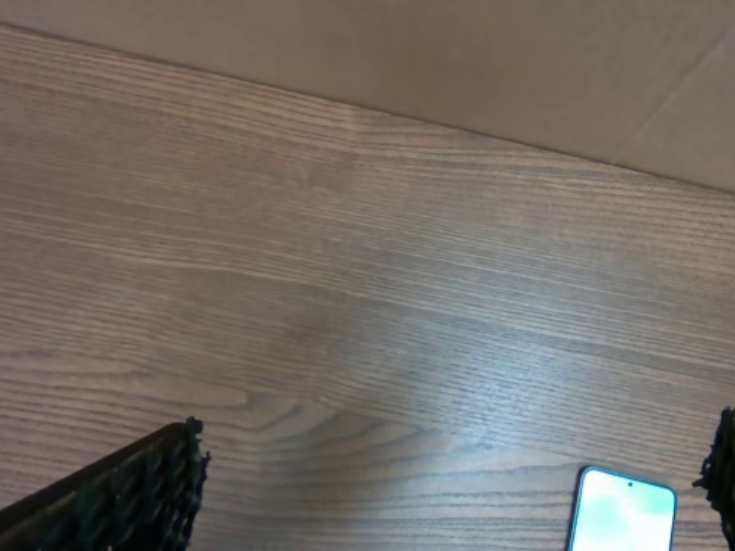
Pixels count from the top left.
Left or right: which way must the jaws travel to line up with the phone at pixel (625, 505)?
right
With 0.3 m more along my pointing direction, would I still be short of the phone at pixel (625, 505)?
no
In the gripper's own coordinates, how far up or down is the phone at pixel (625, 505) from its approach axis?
0.246 m down
